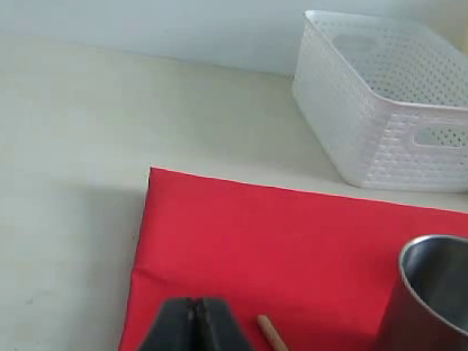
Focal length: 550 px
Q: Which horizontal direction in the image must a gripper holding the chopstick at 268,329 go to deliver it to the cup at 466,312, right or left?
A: right
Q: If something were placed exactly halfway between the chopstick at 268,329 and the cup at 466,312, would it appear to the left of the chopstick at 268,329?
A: no
